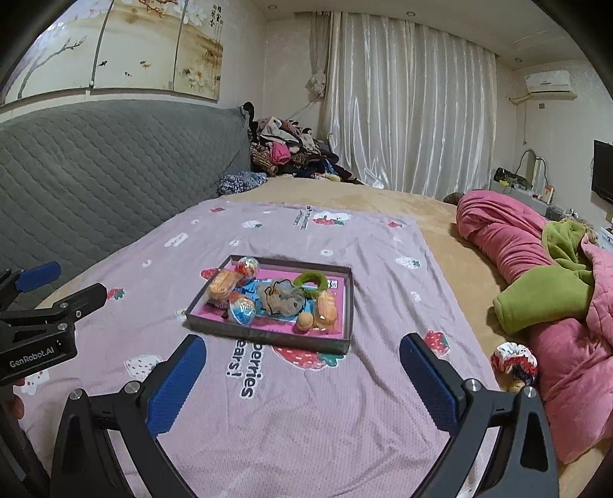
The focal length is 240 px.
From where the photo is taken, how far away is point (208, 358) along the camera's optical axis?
0.35m

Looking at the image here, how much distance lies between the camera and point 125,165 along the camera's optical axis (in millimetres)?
641

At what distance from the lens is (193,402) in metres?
0.27

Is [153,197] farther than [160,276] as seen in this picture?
Yes

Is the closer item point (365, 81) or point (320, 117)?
point (365, 81)

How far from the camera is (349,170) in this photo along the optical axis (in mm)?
2383

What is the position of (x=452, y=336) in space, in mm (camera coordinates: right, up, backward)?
(296, -137, -388)

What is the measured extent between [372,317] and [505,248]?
56.3 centimetres

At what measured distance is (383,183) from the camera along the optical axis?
232.4 cm

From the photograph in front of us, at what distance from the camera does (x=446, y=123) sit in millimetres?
1988

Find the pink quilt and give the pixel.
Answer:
[510, 234]

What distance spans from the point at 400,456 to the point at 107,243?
3.153 ft

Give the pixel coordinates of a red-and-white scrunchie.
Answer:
(514, 360)

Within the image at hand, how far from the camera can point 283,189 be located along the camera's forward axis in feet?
4.46

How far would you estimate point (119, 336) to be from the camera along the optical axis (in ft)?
1.11

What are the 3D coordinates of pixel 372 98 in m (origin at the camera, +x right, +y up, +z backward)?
(0.740, 1.840, -1.983)

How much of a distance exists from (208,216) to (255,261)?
0.46 metres

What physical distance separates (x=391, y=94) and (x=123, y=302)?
9.279ft

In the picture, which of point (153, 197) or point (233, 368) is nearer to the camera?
point (233, 368)
